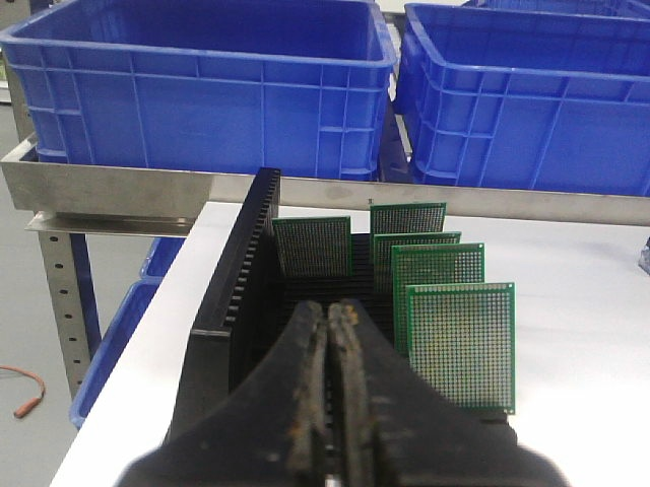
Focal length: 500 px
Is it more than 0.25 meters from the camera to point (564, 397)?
Yes.
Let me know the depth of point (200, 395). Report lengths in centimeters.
It's roughly 26.0 centimeters from the lens.
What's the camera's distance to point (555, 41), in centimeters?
It's 81.0 centimeters away.
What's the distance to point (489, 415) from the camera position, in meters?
Roughly 0.287 meters.
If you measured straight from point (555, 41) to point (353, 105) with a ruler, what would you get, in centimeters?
That's roughly 45.2 centimeters.
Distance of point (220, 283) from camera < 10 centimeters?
No.
